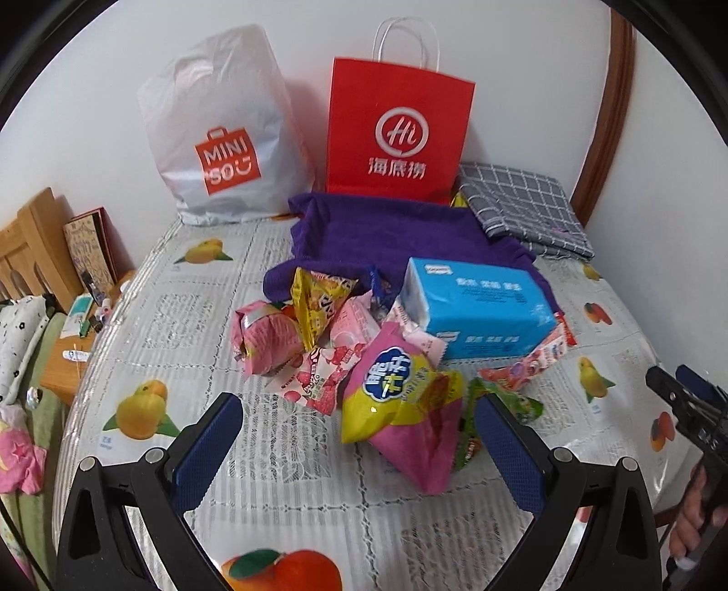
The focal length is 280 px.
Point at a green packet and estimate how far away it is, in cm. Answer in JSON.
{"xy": [525, 408], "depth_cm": 18.9}
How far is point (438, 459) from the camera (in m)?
0.176
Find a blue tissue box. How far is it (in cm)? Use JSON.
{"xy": [473, 309], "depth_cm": 23.4}
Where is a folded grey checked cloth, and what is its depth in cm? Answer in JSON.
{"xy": [523, 205], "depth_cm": 48.6}
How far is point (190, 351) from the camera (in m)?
0.237
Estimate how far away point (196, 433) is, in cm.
7.4
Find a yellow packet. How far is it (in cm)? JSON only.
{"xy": [319, 300], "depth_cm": 23.7}
